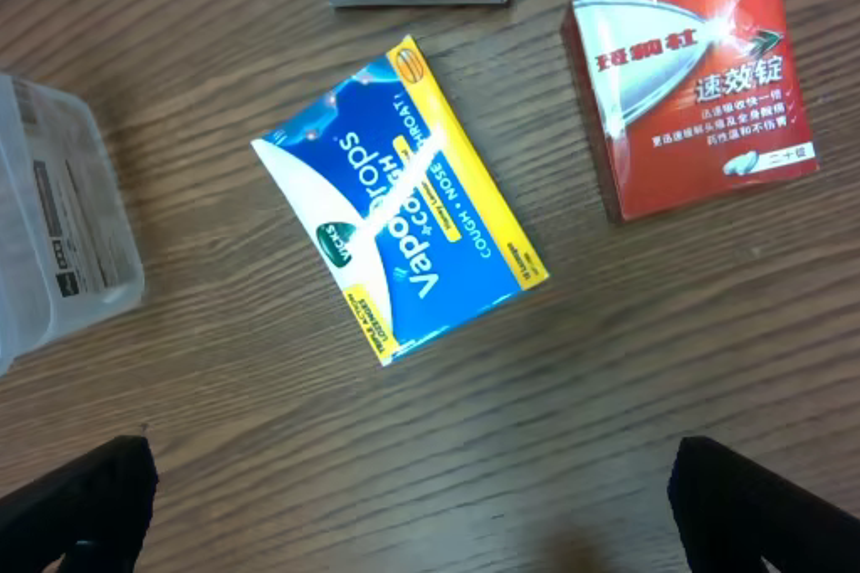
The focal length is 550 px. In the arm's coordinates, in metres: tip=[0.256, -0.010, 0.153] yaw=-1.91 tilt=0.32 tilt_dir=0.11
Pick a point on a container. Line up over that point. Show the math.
Container: pixel (9, 264)
Going straight down, the gripper lands at: (452, 307)
Offset right in the image: about -0.154 m
Offset up in the image: about 0.021 m
Image right, in the arm's axes = (cos(yaw), sin(yaw)) = (cos(-1.91), sin(-1.91)) = (-0.333, -0.943)
Image up, in the arm's axes = (-sin(yaw), cos(yaw)) = (0.943, -0.333)
Move = offset right * image right + offset up * image up = -0.154 * (-0.333, -0.943) + 0.021 * (0.943, -0.333) = (0.071, 0.138) m
Goal = tip + move = (0.256, -0.010) + (0.071, 0.138) = (0.327, 0.128) m
Distance to move = sqrt(0.071^2 + 0.138^2) = 0.155 m
Already lined up (within 0.02 m)? 0.155 >= 0.02, so no
